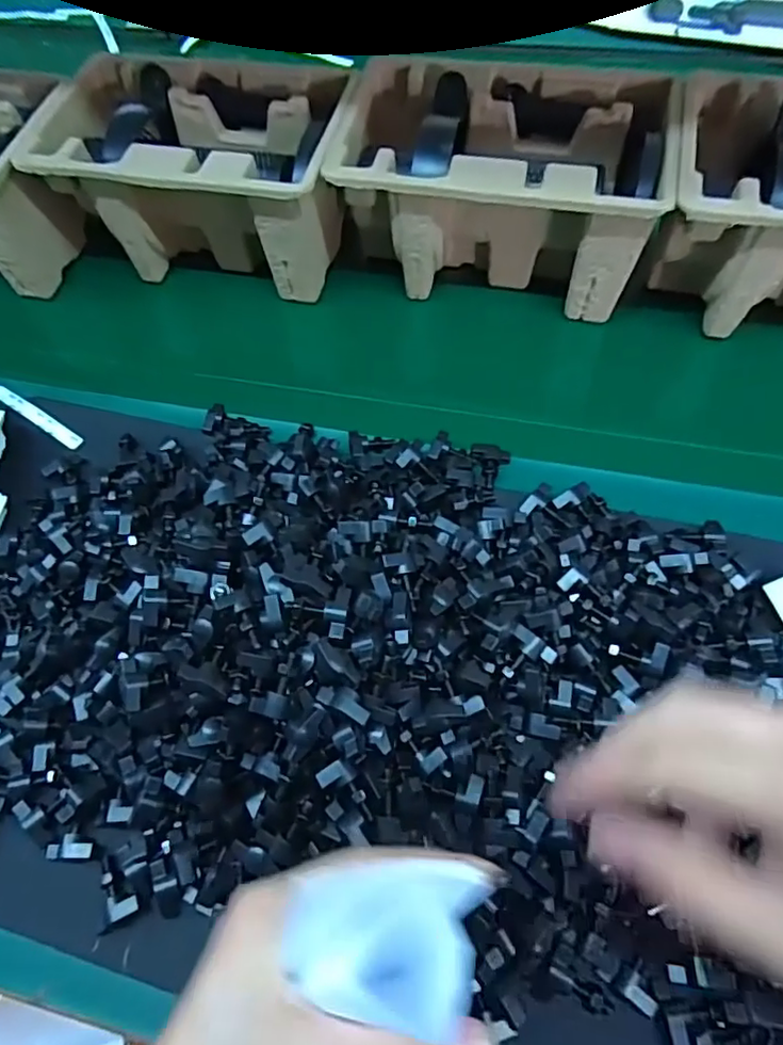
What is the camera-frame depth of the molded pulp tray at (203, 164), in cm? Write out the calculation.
Edge pixels: (15, 167), (320, 167)
Actual size across the line of sight ≈ 24.4 cm
Apparent size = 320 - 15 = 305 px
Focal length ≈ 620 px
Depth = focal length × actual size / apparent size = 620 × 24.4 / 305 = 49.6 cm
